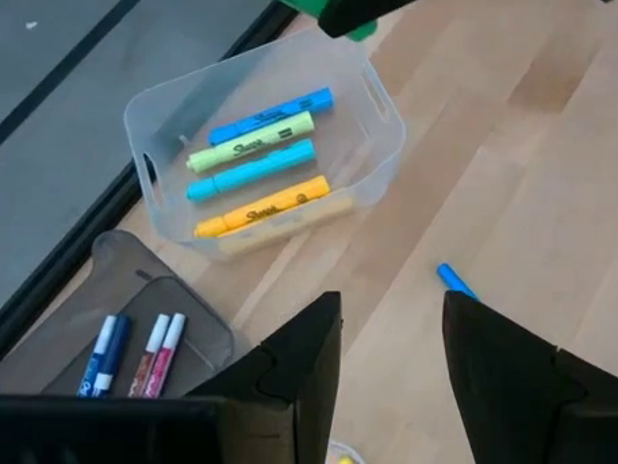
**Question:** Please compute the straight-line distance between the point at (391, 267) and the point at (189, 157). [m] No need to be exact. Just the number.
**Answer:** 0.21

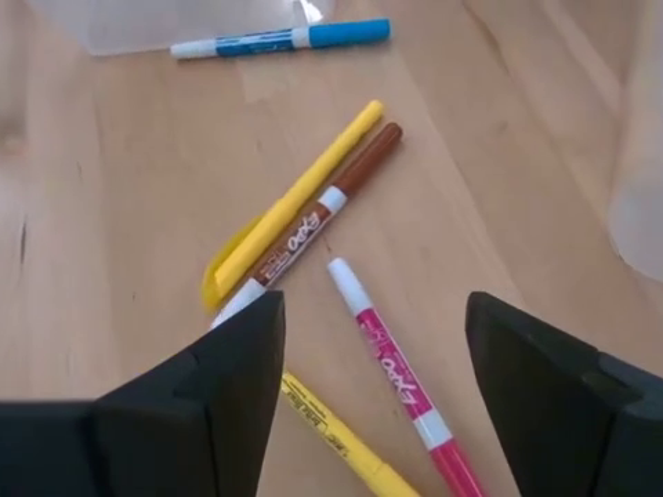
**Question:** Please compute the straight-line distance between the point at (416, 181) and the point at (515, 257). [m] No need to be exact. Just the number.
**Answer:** 0.06

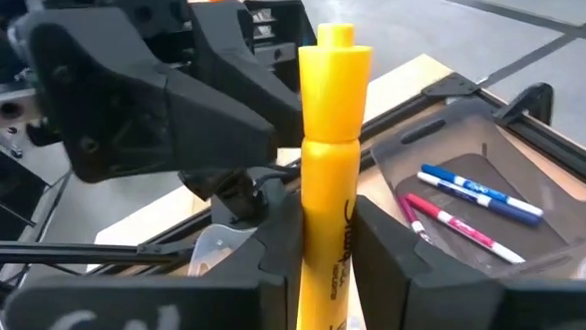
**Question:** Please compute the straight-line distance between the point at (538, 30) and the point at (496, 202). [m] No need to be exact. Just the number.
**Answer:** 2.10

